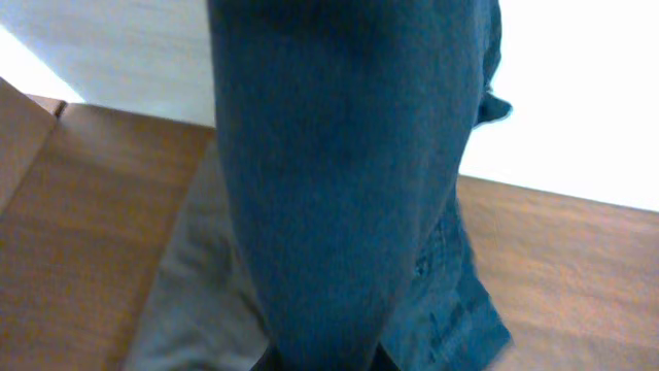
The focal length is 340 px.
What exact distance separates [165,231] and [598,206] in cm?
48.7

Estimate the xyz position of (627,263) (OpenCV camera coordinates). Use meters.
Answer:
(0.319, 0.082, 0.355)

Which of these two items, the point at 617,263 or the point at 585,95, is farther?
the point at 617,263

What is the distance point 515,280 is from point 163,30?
405 millimetres

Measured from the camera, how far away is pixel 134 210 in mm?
366

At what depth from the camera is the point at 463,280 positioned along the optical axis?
1.106ft

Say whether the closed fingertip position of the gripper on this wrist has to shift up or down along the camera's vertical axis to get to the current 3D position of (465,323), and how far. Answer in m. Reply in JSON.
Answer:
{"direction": "down", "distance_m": 0.099}

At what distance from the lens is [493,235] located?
0.363 m

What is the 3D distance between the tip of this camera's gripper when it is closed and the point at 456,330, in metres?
0.273

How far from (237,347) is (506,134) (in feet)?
1.025

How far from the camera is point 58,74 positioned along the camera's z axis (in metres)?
0.359

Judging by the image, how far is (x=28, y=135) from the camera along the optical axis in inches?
14.86

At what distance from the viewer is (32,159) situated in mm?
385

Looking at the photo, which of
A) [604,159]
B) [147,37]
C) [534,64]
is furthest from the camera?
[604,159]

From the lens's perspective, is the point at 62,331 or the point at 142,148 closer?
the point at 62,331

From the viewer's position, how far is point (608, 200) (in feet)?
1.237

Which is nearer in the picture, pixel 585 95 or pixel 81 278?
pixel 585 95

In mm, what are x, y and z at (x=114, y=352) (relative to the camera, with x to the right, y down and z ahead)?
(-205, 158, 314)

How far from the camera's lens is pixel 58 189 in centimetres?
37.3

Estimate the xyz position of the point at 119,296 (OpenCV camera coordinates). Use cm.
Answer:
(-21.2, 11.0, 33.3)

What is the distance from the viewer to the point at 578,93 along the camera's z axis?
0.247m

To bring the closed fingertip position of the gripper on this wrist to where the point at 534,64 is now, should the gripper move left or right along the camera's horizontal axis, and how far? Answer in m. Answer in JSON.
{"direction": "right", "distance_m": 0.143}

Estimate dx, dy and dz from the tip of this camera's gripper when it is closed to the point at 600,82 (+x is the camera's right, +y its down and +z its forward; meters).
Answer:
(0.192, -0.107, 0.139)

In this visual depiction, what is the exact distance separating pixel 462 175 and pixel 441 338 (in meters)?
0.180

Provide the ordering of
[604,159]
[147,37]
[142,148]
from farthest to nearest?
[142,148]
[604,159]
[147,37]

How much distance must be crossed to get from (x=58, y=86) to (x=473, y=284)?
50.8 centimetres

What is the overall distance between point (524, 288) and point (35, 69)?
1.870 feet
